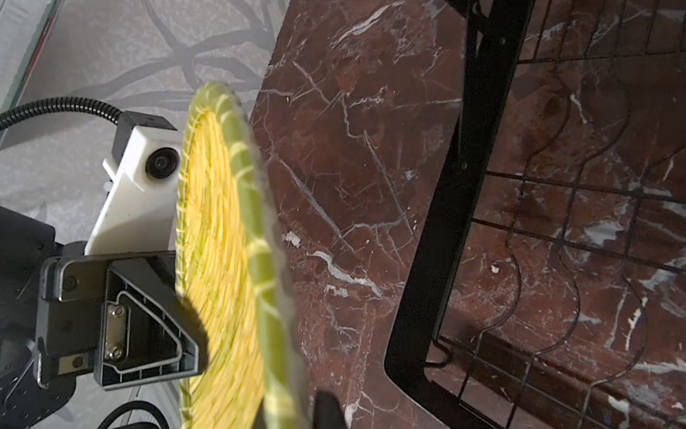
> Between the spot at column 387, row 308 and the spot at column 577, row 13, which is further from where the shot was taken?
the spot at column 387, row 308
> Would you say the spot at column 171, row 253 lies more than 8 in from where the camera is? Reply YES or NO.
YES
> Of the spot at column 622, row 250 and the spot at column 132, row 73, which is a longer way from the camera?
the spot at column 132, row 73
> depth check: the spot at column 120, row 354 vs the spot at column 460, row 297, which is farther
the spot at column 460, row 297
